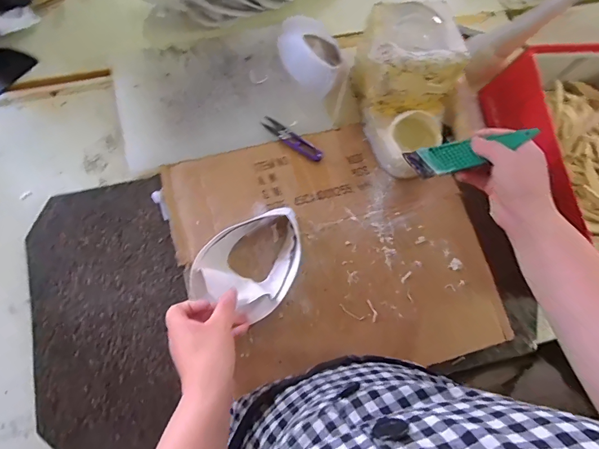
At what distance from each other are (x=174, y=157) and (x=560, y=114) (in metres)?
0.536

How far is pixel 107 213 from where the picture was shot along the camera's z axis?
0.484 metres

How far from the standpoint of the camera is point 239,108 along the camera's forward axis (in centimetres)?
53.9

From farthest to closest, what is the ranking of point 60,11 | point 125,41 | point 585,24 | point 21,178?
point 585,24 → point 125,41 → point 60,11 → point 21,178

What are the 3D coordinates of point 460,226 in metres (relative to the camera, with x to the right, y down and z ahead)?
(0.219, 0.002, 0.530)

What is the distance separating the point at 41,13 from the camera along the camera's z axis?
1.830ft

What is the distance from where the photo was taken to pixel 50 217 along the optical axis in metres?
0.466

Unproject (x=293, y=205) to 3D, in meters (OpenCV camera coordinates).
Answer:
(-0.009, -0.026, 0.500)

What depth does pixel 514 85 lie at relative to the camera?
537 mm

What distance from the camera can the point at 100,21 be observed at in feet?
2.001

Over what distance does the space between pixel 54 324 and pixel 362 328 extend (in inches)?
15.18

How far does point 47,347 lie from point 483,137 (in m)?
0.582

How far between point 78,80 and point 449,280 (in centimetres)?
61.7

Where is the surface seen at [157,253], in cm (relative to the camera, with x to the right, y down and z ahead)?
(-18.9, 3.8, 47.9)

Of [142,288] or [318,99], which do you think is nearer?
[142,288]

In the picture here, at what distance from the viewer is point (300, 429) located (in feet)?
0.981

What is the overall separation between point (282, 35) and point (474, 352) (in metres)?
0.532

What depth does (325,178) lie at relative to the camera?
1.712 ft

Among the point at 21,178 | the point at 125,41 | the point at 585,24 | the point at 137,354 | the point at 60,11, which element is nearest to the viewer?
the point at 137,354

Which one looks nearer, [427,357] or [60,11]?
[427,357]

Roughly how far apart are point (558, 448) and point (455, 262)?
1.035 ft

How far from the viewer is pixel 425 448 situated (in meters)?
0.230
